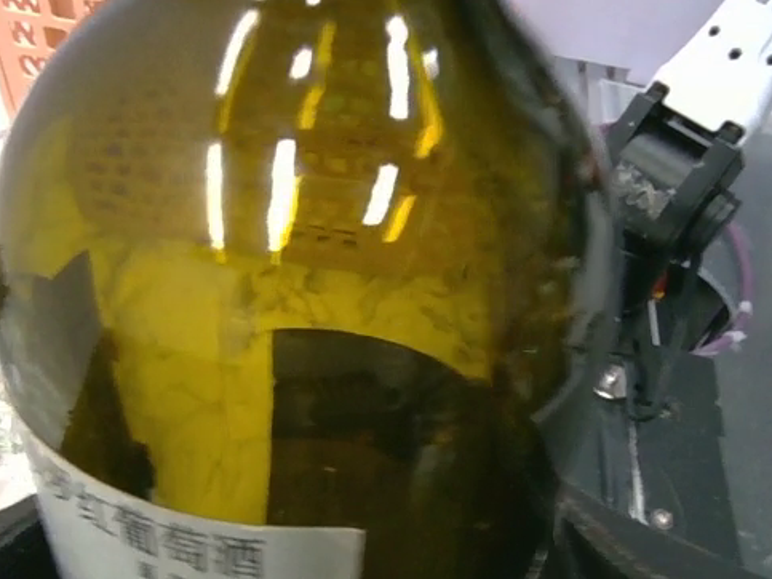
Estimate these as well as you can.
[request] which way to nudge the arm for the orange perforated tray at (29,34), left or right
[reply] left
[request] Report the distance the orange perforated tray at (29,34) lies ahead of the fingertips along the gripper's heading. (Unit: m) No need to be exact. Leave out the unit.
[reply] 0.33
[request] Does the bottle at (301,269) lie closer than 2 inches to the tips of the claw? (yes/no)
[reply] No
